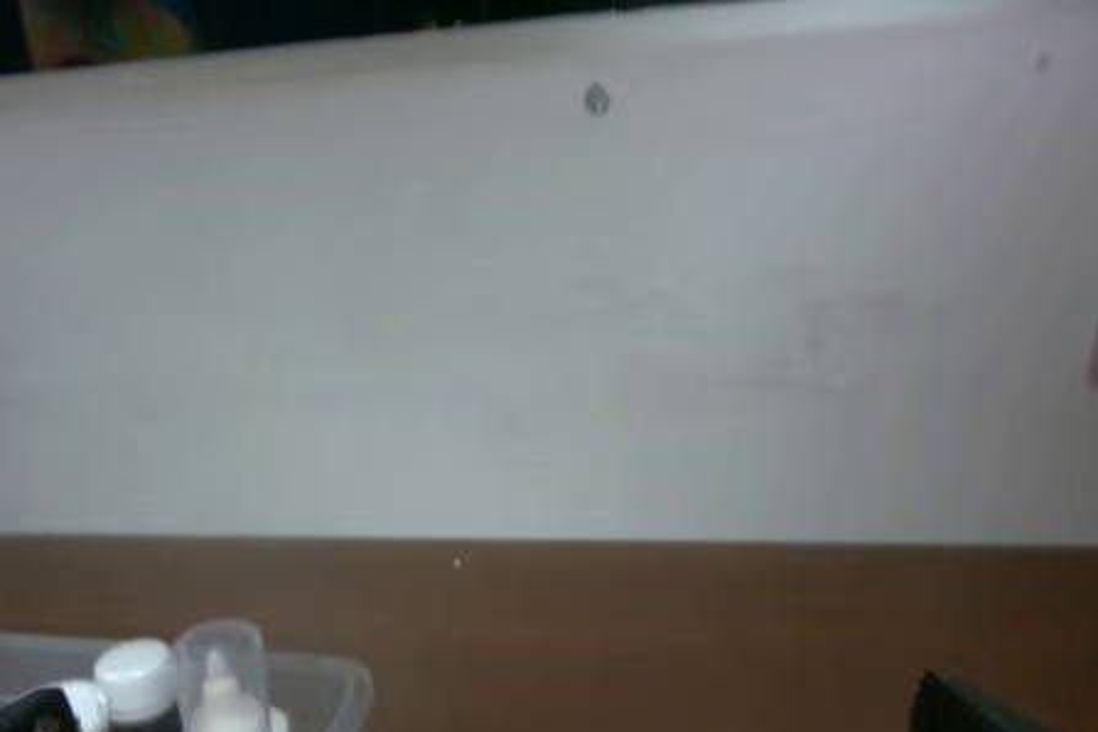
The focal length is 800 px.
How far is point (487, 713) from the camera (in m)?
0.452
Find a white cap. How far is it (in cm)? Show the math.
Pixel: (136, 679)
Endpoints: (133, 639), (133, 720)
Size in pixels = 720 - 639 = 81 px
Physical size ~ 3.1 cm
Depth = focal length * physical size / size in pixels = 800 * 3.1 / 81 = 30.6 cm
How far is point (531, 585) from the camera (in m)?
0.590
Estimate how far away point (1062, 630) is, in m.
0.496
